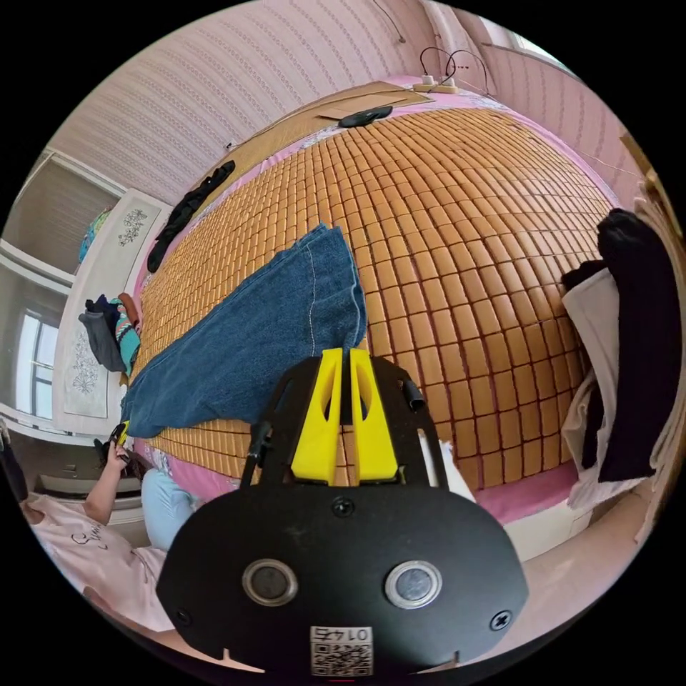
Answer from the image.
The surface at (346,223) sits 27.1 centimetres from the camera.
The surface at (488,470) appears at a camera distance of 14.7 centimetres.
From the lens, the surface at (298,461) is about 6.1 centimetres away.
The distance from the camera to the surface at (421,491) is 4.6 centimetres.
